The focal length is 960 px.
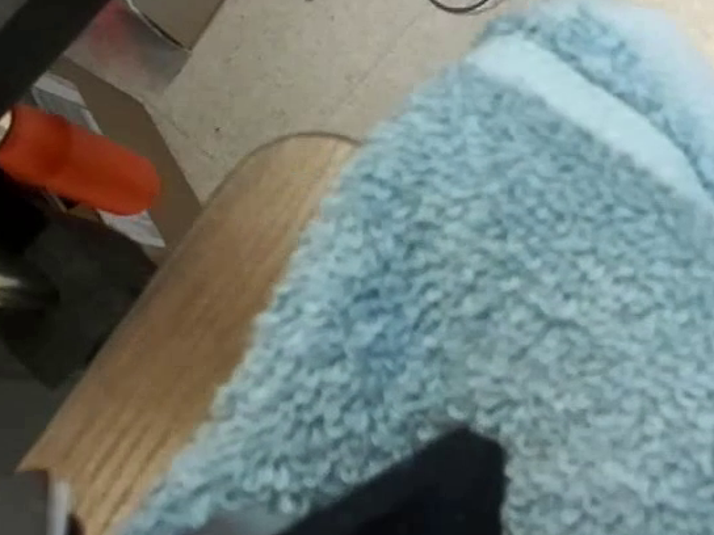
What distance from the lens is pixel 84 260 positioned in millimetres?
202

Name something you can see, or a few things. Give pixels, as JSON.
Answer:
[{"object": "towel", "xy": [582, 298]}]

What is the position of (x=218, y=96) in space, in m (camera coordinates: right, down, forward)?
(-0.127, -0.163, 0.955)

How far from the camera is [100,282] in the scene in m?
0.201

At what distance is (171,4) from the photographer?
3.059 feet

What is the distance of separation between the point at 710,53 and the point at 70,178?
2.213ft

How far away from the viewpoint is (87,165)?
0.306 metres

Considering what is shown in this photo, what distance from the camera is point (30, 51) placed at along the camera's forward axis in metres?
0.175

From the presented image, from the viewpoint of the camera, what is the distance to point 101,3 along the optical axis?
17.9 centimetres

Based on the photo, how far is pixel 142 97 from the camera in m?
0.975

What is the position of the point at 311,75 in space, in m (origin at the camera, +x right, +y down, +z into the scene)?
(-0.040, -0.182, 0.932)

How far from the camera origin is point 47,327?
199 mm
